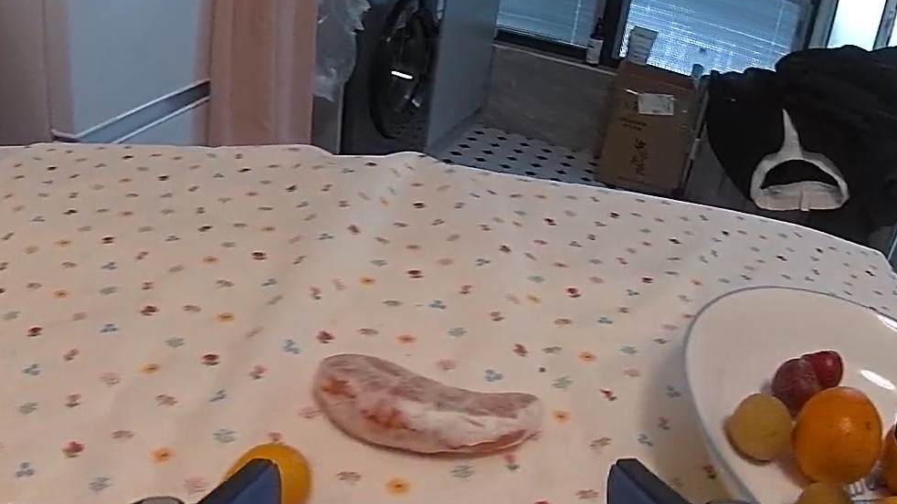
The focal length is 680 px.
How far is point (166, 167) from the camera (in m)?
0.430
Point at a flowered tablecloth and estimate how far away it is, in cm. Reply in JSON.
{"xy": [107, 284], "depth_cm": 31.1}
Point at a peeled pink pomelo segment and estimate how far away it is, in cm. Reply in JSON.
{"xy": [424, 403], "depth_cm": 24.4}
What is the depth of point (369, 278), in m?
0.350
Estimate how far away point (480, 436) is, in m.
0.244
